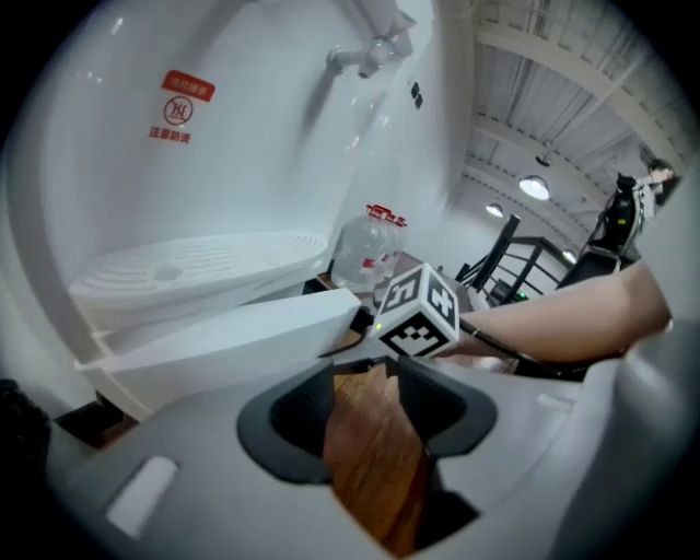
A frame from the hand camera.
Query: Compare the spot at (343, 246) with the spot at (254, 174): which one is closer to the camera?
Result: Closer: the spot at (254, 174)
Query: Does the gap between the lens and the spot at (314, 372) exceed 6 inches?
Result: no
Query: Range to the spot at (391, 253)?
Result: Estimated at 47 inches.
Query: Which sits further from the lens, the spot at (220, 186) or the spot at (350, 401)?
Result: It's the spot at (350, 401).
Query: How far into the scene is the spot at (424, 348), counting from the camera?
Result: 5 inches from the camera.
